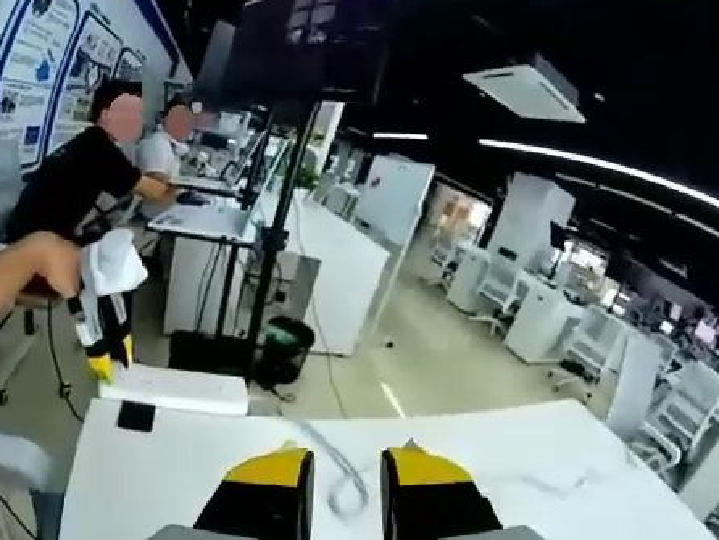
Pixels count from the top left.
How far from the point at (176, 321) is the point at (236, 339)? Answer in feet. 1.2 feet
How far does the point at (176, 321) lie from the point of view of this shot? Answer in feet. 5.6 feet
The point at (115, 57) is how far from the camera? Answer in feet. 6.6 feet
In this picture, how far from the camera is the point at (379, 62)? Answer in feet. 2.0 feet
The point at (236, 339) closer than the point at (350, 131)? Yes
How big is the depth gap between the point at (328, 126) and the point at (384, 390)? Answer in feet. 3.7 feet
